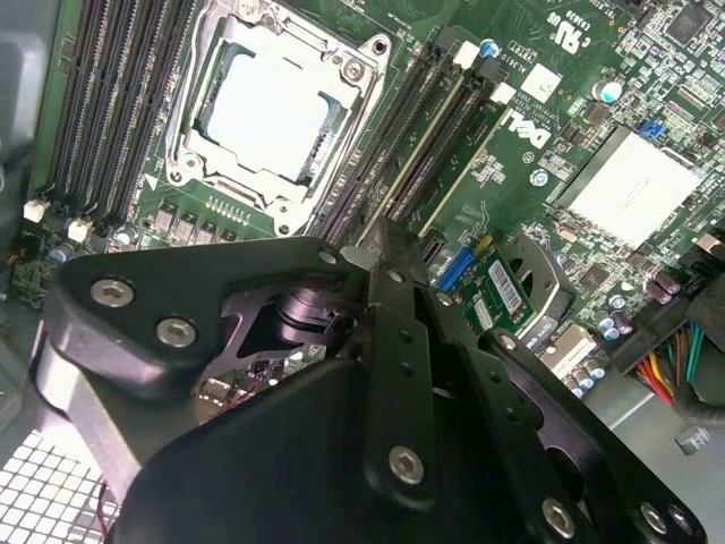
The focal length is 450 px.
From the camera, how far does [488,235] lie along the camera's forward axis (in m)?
0.217

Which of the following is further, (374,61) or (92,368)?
(374,61)

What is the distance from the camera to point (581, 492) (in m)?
0.094

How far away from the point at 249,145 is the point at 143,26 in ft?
0.199

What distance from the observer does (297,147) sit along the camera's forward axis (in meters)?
0.197

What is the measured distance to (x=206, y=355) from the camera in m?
0.070

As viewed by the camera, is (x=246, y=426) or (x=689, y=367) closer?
(x=246, y=426)

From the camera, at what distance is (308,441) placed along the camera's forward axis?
0.221 ft

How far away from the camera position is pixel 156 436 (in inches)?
2.52

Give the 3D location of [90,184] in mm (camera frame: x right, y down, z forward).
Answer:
(-129, -40, 213)

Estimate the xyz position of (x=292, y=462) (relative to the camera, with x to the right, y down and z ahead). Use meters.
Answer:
(-0.010, 0.027, 0.063)

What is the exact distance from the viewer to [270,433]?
0.066m

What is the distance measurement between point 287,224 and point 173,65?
0.275 feet

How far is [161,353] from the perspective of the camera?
0.218 feet

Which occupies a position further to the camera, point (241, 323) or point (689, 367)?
point (689, 367)

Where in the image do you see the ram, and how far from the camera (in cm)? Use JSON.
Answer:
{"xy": [421, 156], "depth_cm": 20.1}

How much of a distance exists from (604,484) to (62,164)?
0.776ft
